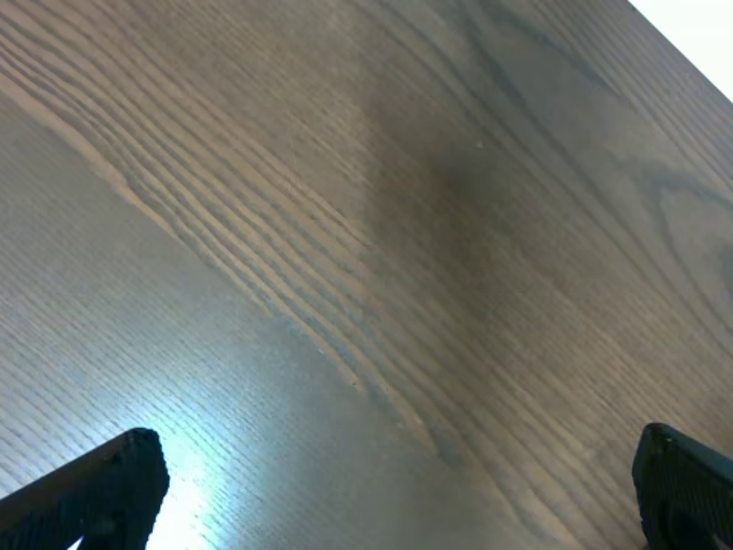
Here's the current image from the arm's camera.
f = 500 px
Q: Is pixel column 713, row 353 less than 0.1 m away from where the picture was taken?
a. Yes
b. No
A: b
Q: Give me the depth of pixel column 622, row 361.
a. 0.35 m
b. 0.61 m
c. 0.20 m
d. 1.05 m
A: a
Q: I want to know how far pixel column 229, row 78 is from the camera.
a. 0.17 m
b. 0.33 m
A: b
